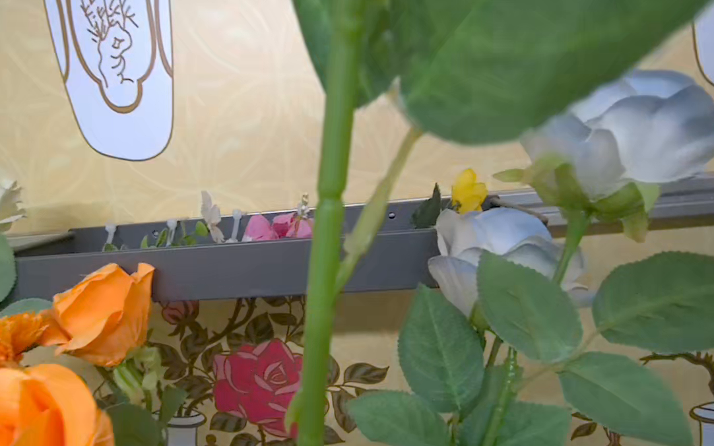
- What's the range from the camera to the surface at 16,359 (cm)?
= 21.4
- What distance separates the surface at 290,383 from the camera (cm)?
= 46.6
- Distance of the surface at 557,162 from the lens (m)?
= 0.210
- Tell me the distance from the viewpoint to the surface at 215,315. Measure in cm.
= 45.6
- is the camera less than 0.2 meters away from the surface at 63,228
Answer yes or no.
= No.
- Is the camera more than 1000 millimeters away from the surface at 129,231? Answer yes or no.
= No.
